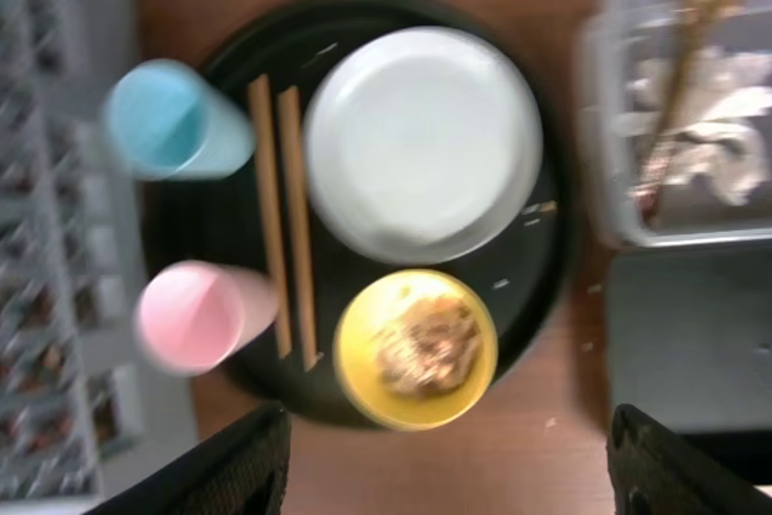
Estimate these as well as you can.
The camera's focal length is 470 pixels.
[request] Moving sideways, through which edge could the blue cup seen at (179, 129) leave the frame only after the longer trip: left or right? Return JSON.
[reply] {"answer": "right"}
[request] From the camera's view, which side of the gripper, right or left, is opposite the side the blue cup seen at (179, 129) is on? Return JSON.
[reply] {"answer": "right"}
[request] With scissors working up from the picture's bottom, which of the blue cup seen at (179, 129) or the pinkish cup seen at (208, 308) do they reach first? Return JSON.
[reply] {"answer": "the pinkish cup"}
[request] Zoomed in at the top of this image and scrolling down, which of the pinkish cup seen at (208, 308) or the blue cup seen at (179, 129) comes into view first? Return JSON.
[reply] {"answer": "the blue cup"}
